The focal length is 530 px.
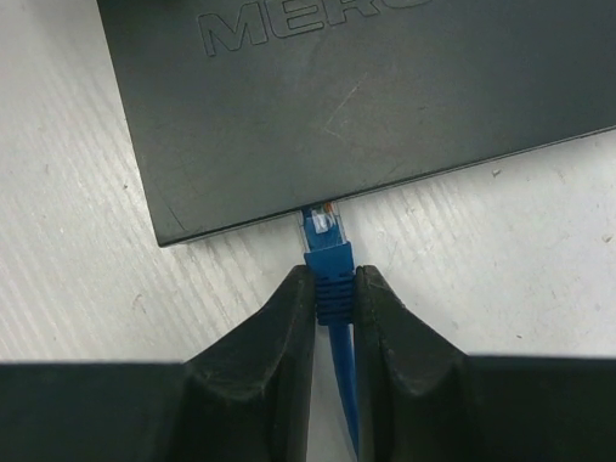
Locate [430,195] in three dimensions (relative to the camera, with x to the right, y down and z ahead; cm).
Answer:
(3.8, -1.1, 15.8)

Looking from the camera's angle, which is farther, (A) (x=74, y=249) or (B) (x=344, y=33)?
(A) (x=74, y=249)

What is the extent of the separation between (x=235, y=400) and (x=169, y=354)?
5.01 inches

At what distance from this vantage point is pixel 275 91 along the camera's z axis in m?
0.13

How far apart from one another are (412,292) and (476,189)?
3.7cm

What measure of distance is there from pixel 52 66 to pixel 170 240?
0.241 ft

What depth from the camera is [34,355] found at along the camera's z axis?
0.17m

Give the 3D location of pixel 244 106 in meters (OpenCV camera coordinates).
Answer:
(-0.016, -0.032, 0.134)

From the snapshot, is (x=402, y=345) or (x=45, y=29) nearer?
(x=402, y=345)

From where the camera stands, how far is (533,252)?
0.16m

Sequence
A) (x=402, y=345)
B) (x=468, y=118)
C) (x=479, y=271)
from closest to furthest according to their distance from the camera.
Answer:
(x=402, y=345)
(x=468, y=118)
(x=479, y=271)

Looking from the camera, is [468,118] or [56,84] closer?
[468,118]

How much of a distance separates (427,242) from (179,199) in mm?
73

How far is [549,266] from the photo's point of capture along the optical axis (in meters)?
0.16

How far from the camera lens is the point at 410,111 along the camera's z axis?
0.434 feet

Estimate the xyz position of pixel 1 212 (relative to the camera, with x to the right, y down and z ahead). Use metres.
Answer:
(-0.092, -0.006, 0.165)

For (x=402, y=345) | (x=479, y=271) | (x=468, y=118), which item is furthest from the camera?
(x=479, y=271)

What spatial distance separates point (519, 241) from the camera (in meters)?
0.16

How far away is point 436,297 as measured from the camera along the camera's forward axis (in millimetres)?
158

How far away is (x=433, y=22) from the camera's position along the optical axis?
132 millimetres

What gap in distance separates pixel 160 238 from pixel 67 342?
54mm

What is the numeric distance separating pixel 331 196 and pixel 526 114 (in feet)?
0.18

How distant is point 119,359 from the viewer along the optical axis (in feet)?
0.54
